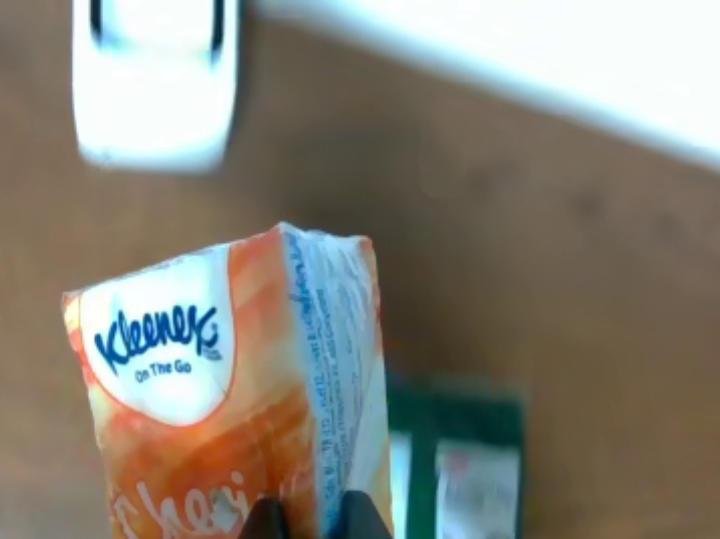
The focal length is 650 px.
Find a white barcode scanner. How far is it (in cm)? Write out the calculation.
Location: (155, 55)
Opposite edges: (73, 62), (238, 62)
Apparent span = 238 - 73 = 165 px
Real span: about 8.9 cm
Depth = focal length * real span / apparent span = 650 * 8.9 / 165 = 35.1 cm
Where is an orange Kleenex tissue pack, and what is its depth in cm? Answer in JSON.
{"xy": [226, 437], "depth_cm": 9.6}
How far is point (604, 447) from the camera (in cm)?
44.8
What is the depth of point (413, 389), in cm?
42.0
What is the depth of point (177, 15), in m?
0.359
